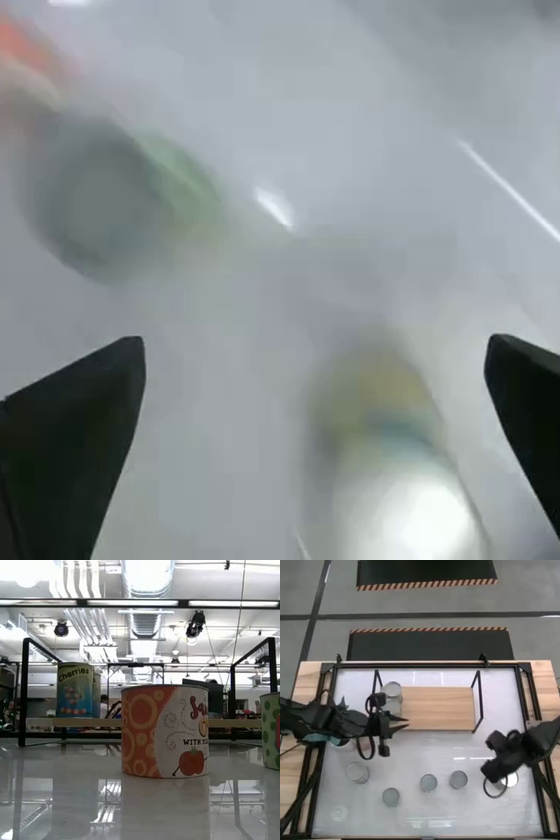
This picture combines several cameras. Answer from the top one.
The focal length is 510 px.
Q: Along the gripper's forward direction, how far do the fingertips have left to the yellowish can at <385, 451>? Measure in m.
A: around 0.137 metres
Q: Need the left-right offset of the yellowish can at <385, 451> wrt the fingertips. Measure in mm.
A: 49 millimetres to the right
